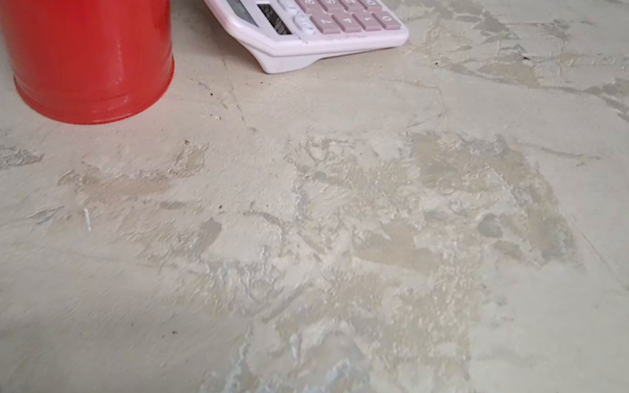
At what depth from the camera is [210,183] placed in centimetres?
21.4

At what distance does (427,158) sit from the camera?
0.26m

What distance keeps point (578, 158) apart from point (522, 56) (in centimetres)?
8.8

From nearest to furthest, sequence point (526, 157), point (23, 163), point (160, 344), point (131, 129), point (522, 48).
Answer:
point (160, 344)
point (23, 163)
point (131, 129)
point (526, 157)
point (522, 48)

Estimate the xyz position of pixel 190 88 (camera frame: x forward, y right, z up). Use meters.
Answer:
(0.247, -0.072, 0.058)

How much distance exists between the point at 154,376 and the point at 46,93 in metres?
0.14

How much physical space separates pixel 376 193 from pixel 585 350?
10.3cm

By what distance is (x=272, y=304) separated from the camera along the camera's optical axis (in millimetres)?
189

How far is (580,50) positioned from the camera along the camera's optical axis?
1.165 ft

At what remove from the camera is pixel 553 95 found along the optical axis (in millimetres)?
316

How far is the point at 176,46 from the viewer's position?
26.6cm

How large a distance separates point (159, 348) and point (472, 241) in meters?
0.15

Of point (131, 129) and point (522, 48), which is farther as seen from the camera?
point (522, 48)

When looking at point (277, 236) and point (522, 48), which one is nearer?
point (277, 236)

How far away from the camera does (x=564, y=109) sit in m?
0.31

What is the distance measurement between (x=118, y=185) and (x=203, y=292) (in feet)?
0.21

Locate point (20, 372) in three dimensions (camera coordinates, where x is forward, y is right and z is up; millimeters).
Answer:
(151, -105, -58)

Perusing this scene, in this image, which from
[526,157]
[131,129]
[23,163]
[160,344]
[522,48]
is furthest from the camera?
[522,48]

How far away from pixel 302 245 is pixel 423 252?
0.06m

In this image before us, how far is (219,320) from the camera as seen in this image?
0.18 m

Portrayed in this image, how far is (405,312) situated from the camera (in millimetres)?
202

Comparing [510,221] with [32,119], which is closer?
[32,119]

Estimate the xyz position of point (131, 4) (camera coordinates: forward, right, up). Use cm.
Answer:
(18.9, -8.3, 8.2)
